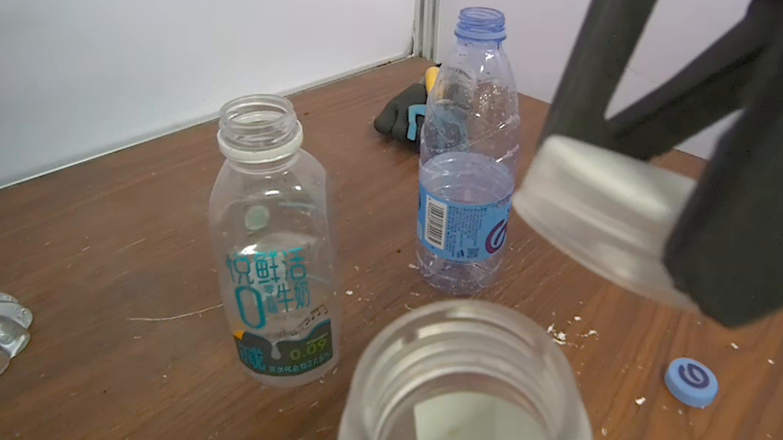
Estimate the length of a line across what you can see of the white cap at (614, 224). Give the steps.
Real size: about 1.8 cm
Edges: (597, 274), (637, 160)
Apparent size = sqrt((637 - 597)^2 + (274 - 160)^2) = 121 px
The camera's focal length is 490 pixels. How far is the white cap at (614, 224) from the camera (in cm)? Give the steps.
Depth = focal length * real size / apparent size = 490 * 1.8 / 121 = 7.3 cm
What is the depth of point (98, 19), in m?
0.484
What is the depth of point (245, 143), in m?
0.243
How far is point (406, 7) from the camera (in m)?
0.797
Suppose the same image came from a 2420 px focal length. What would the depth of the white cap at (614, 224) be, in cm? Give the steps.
Depth = focal length * real size / apparent size = 2420 * 1.8 / 121 = 36.0 cm
